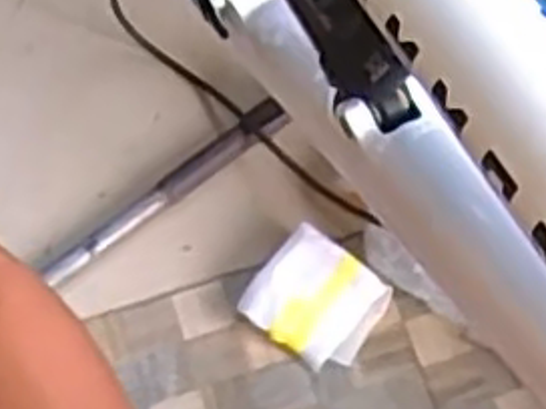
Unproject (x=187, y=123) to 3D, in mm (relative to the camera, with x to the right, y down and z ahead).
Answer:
(-115, -111, 1623)

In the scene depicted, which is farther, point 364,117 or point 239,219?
point 239,219

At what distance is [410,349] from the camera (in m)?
1.500

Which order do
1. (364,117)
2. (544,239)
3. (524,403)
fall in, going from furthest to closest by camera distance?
(524,403) → (364,117) → (544,239)

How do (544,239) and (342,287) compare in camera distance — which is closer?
(544,239)

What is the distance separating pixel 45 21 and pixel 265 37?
108.6cm

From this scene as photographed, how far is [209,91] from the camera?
65.20 inches

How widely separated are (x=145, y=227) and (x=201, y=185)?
9.1cm

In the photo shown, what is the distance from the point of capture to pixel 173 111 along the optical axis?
5.382 feet

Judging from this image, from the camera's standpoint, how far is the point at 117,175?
1.626 m

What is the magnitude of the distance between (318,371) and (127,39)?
544 mm

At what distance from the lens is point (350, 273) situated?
1.507 meters

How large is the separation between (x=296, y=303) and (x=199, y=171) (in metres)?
0.221

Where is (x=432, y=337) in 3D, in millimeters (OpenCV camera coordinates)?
(200, 167, 1490)

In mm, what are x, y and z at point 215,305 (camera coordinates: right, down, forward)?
(-72, 128, 1534)

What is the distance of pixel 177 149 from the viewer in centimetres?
160.4

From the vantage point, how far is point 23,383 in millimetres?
378

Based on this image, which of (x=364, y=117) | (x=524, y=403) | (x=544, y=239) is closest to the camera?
(x=544, y=239)

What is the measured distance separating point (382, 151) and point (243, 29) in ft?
0.589

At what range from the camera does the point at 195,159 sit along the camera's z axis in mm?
1574

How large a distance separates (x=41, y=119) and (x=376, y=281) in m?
0.536

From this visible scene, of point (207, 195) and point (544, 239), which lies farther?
point (207, 195)

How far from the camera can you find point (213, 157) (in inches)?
62.46
